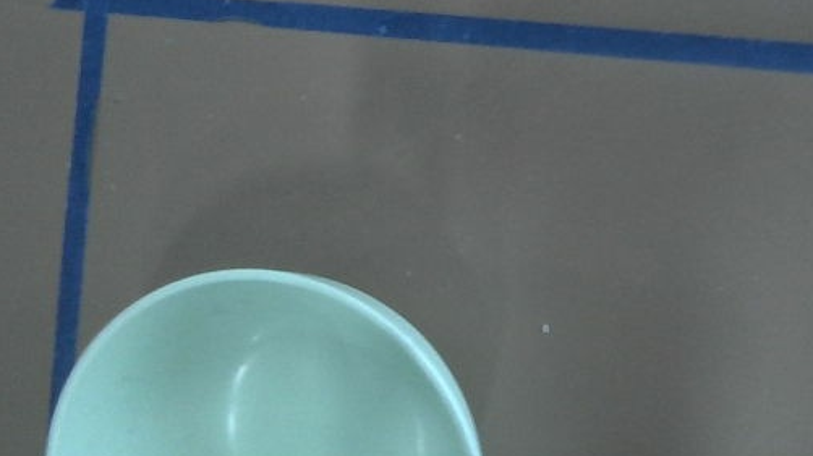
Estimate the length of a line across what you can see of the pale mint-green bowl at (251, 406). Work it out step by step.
Real span ≈ 13.1 cm
Edge pixels: (57, 406), (467, 406)
Span in the image = 467 − 57 = 410 px
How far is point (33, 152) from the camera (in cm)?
29.0
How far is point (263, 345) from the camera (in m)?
0.263
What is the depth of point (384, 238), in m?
0.270
